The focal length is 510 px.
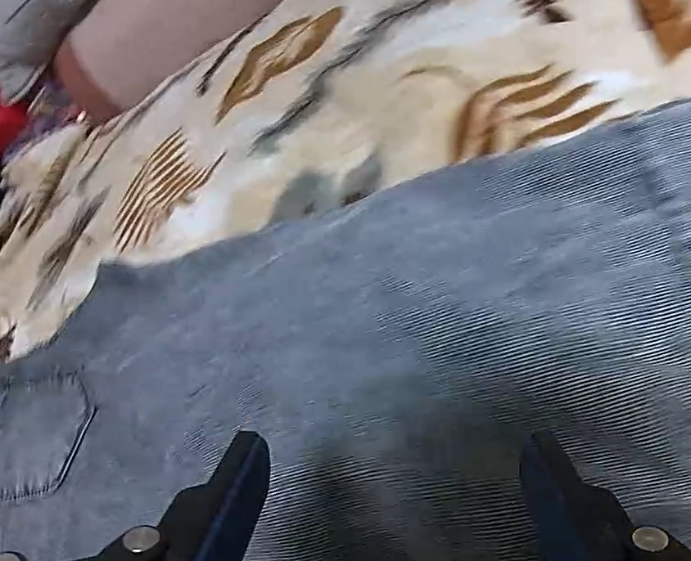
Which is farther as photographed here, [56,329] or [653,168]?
[56,329]

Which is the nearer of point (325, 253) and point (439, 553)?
point (439, 553)

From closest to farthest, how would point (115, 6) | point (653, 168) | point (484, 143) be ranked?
1. point (653, 168)
2. point (484, 143)
3. point (115, 6)

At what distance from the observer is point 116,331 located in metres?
0.314

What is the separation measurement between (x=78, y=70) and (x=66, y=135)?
0.109m

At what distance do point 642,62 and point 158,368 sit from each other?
12.10 inches

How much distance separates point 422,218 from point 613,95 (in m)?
0.117

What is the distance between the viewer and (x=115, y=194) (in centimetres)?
49.4

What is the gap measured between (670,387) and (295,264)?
174mm

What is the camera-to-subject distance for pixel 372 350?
0.197m

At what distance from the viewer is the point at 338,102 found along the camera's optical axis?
0.329 m

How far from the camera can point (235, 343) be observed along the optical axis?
0.239m

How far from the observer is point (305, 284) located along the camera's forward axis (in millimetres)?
235

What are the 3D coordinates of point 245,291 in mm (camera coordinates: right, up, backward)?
(-51, -5, -254)

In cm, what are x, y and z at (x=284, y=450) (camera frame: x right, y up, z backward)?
(-2.5, -6.7, -19.2)

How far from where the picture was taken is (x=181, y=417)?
0.782ft

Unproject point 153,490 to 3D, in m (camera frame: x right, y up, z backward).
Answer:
(-0.099, -0.104, -0.226)

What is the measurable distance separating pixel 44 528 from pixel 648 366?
34.4 centimetres

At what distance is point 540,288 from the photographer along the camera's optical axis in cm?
17.1

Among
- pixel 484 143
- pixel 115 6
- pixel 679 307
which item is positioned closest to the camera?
pixel 679 307

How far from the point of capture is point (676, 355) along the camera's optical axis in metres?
0.131

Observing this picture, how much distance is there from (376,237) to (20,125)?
0.817 m

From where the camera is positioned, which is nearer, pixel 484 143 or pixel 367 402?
pixel 367 402
